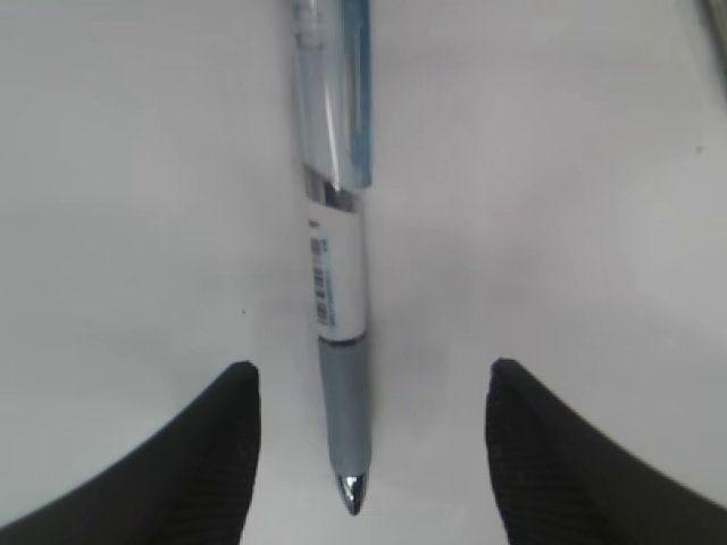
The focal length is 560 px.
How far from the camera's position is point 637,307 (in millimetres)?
137

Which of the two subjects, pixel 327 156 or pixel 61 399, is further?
pixel 61 399

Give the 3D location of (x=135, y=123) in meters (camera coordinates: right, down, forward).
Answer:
(-0.049, -0.028, 0.121)

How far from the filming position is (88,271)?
132mm

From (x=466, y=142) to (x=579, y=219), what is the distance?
0.03 m

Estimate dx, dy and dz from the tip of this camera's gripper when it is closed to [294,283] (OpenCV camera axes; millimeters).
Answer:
(-19, -25, 13)

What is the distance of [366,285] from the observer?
0.14 m

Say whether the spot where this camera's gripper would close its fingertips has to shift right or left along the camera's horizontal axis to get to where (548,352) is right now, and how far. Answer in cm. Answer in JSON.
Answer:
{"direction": "right", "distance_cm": 4.4}

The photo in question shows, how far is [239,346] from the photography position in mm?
140

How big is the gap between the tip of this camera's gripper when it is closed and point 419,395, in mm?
28

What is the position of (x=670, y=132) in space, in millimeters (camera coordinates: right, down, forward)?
(67, -27, 123)

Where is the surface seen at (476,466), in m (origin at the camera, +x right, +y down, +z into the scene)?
(0.030, 0.058, 0.153)

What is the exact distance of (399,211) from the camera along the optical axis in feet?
0.42

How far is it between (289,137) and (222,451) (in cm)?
6.5

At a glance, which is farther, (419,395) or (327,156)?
(419,395)

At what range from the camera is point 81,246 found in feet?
0.43

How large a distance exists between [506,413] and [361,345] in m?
0.04

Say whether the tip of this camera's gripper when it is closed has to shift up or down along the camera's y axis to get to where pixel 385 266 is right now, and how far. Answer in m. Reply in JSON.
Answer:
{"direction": "up", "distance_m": 0.029}

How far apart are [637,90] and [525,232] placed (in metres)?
0.04

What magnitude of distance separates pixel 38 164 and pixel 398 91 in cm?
8.0

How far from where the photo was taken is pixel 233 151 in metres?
0.12

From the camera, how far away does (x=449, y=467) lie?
6.03 inches

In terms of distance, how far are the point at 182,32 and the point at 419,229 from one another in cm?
6.5

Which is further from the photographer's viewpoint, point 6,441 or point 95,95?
point 6,441

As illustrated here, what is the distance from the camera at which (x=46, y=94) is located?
0.390ft
